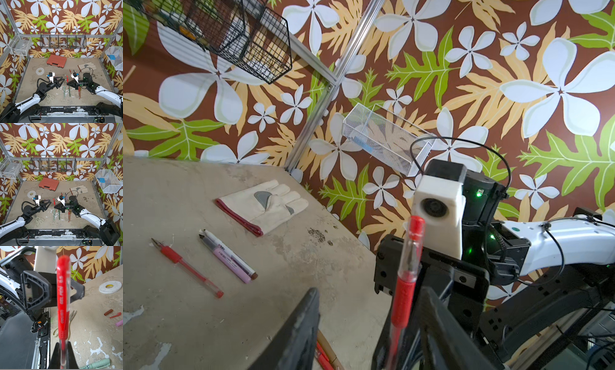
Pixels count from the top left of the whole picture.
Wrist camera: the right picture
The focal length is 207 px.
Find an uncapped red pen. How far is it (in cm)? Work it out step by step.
Pixel: (187, 267)
Endpoints: (151, 239), (222, 295)
Apparent span = √((222 - 151)² + (295 - 239)²) = 90 px
Actual span ≈ 13.8 cm
Depth = focal length × actual span / apparent span = 207 × 13.8 / 90 = 31.7 cm
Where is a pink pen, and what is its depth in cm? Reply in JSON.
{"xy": [234, 266], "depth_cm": 35.9}
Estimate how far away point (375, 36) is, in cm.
77.0
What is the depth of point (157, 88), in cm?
43.1
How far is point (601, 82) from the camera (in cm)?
54.3
